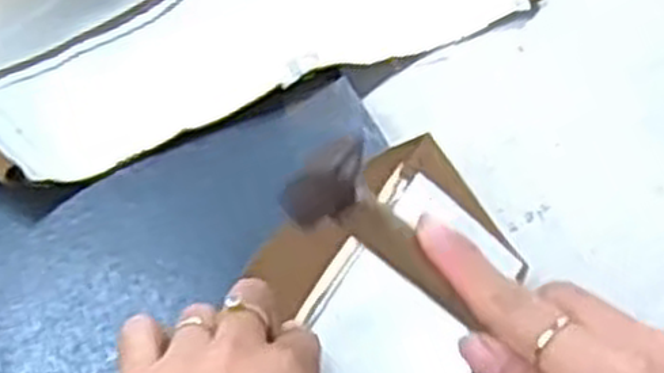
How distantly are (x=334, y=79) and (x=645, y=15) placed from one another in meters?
0.178

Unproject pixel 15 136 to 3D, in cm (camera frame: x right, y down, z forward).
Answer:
(-15.7, -2.5, 48.8)

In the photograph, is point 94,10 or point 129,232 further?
point 94,10

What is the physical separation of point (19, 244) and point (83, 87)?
0.088 m

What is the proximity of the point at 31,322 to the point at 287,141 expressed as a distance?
0.507ft

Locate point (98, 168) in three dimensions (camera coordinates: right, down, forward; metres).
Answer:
(-0.116, -0.009, 0.490)

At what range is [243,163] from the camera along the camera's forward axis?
50.9 cm

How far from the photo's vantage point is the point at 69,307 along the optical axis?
18.33 inches

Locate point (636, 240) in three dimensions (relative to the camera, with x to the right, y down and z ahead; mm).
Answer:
(149, 26, 515)

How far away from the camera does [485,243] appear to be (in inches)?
19.04

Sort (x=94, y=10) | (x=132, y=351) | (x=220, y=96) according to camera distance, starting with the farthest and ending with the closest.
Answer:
(x=94, y=10) > (x=220, y=96) > (x=132, y=351)

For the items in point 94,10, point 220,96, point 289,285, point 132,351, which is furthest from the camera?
point 94,10

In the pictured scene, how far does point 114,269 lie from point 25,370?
0.204 ft

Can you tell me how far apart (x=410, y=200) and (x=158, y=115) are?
13.5 centimetres

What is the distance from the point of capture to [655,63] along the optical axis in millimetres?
552

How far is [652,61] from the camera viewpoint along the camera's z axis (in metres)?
0.553

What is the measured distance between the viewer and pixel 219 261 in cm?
48.7

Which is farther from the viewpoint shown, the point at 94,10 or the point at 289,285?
the point at 94,10

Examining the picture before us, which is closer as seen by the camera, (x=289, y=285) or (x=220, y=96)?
(x=289, y=285)

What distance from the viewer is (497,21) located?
0.564m

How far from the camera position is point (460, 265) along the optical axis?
35.1cm

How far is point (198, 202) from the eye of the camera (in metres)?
0.498

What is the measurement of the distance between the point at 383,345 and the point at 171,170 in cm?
13.9
